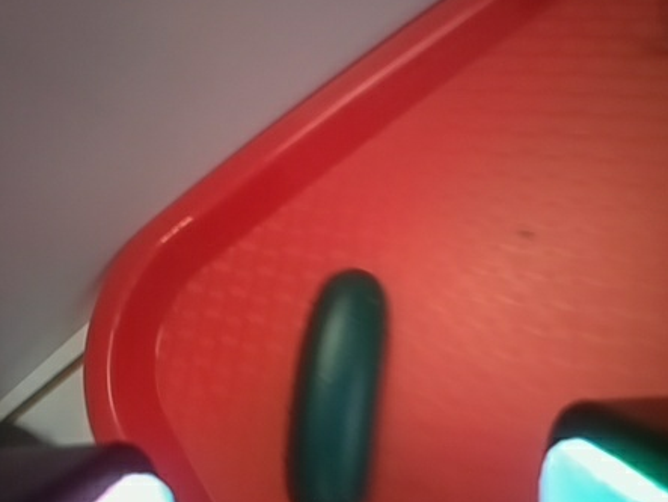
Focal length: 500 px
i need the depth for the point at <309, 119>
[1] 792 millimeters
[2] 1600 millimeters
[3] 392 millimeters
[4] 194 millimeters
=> [4]
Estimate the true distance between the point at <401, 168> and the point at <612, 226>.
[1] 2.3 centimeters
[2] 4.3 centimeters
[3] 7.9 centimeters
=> [3]
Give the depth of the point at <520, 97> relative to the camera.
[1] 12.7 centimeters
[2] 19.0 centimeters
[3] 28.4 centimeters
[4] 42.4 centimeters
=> [2]
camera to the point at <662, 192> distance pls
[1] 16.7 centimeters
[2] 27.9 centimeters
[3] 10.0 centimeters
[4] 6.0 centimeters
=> [1]
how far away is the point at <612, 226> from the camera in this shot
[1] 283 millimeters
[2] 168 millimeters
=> [2]
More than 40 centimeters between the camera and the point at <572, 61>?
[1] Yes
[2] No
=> [2]
